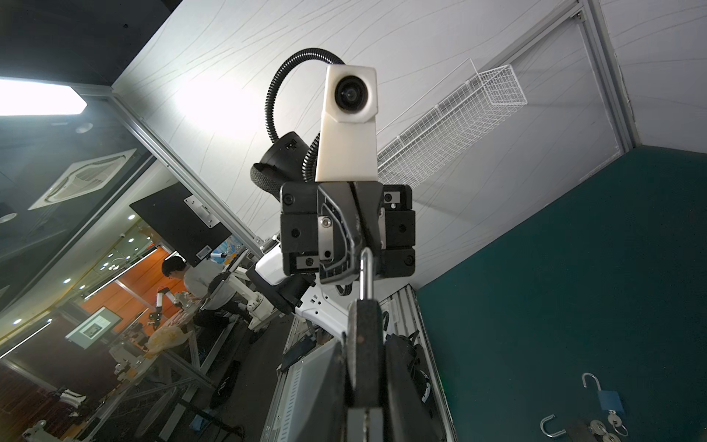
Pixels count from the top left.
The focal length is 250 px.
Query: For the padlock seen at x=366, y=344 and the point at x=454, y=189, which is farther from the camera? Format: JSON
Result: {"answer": "point at x=454, y=189"}
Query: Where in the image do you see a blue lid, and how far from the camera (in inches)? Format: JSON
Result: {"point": null, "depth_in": null}
